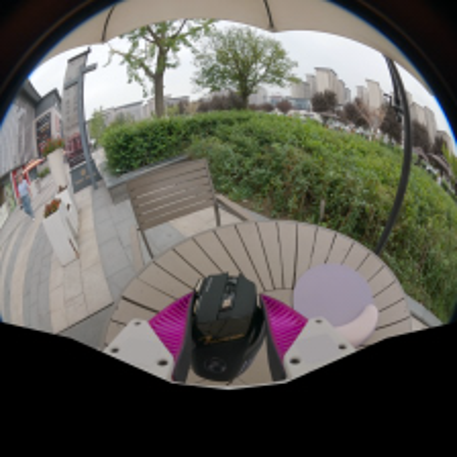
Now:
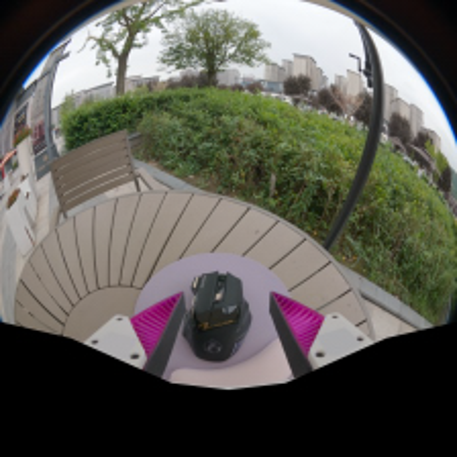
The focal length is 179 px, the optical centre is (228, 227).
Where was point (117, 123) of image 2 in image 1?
[164, 145]
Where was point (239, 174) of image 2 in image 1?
[293, 200]
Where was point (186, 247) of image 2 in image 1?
[308, 262]
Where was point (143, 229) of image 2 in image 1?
[273, 251]
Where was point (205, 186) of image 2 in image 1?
[260, 210]
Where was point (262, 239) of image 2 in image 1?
[347, 255]
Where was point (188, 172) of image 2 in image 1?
[242, 196]
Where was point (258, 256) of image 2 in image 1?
[347, 265]
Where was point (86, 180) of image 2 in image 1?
[167, 203]
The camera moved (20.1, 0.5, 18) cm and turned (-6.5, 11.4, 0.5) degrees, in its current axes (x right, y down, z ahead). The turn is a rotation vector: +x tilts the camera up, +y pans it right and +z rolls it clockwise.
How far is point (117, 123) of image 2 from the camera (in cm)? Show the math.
Match in image 1: (164, 145)
Lens distortion: too large to triangulate
Estimated depth ≈ 227.5 cm
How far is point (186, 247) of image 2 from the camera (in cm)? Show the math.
Match in image 1: (308, 262)
Lens distortion: too large to triangulate
Estimated depth ≈ 31.3 cm
